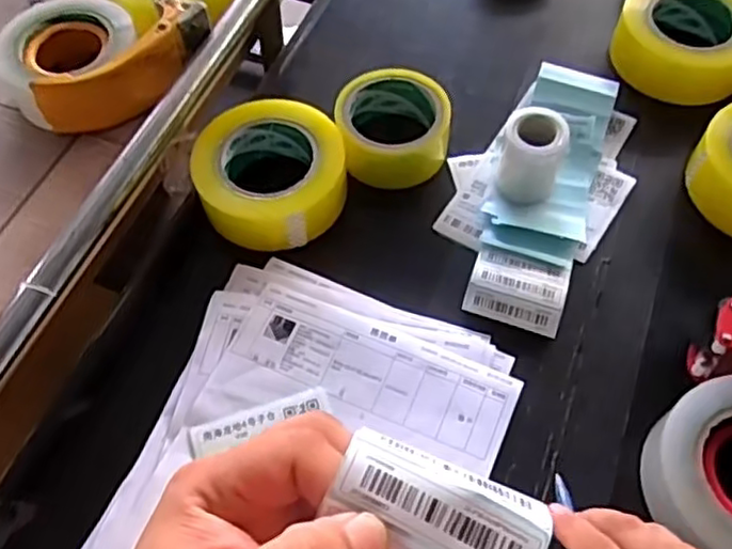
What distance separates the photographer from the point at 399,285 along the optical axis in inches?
22.05

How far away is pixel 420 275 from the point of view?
0.563 metres

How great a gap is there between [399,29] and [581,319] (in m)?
0.351

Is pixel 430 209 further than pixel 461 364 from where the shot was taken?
Yes

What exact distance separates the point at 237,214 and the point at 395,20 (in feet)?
0.986

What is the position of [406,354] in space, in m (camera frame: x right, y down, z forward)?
(0.029, 0.058, 0.517)

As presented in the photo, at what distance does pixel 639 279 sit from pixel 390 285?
0.642 ft

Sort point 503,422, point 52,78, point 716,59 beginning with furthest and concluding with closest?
point 716,59, point 52,78, point 503,422

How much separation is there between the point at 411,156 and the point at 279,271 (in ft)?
0.483

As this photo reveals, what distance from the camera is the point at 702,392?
456 mm

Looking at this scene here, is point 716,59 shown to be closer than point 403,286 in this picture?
No

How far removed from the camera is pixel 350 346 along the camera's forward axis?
0.521 m

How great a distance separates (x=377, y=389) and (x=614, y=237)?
23.4cm

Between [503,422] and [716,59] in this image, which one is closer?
[503,422]

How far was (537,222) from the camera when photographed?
1.882ft

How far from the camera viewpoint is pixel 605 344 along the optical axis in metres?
0.525

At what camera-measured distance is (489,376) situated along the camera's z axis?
0.507 meters

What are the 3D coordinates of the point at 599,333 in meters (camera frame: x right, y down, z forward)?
(0.175, 0.045, 0.529)

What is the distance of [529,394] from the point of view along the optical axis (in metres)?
0.508

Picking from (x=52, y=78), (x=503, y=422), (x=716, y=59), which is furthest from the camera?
(x=716, y=59)

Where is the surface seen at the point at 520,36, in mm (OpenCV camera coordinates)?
(152, -234, 693)

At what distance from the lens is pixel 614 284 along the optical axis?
55.1 cm

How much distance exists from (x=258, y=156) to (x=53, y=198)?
0.170 m
